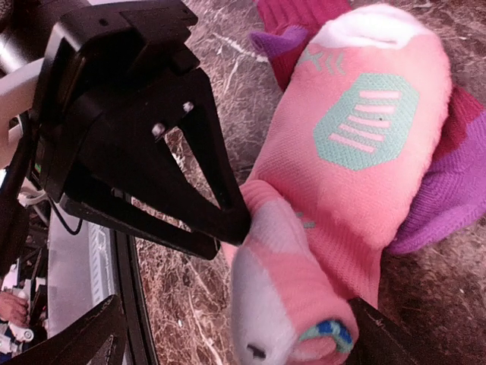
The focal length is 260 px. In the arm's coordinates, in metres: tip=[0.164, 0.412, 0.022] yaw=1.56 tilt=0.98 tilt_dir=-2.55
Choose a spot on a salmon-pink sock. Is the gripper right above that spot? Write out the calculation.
Salmon-pink sock: at (329, 190)
Spot straight below the gripper: (274, 305)
Gap right in the picture ≈ 0.034 m
Gap up in the picture ≈ 0.048 m
Picture right, in the arm's axes = (cos(yaw), sin(yaw)) = (cos(1.56), sin(1.56)) = (0.011, 1.000)
Picture up, in the arm's axes = (-sin(yaw), cos(yaw)) = (-1.000, 0.011)
Move = gap right · picture right + gap up · picture up = 0.034 · (0.011, 1.000) + 0.048 · (-1.000, 0.011) = (-0.048, 0.035) m
Target = tip + move = (0.164, 0.412) + (-0.048, 0.035) = (0.116, 0.447) m
Distance to move = √((-0.048)² + 0.035²) = 0.059 m
Lined up (within 0.02 m)? 0.059 ≥ 0.02, so no
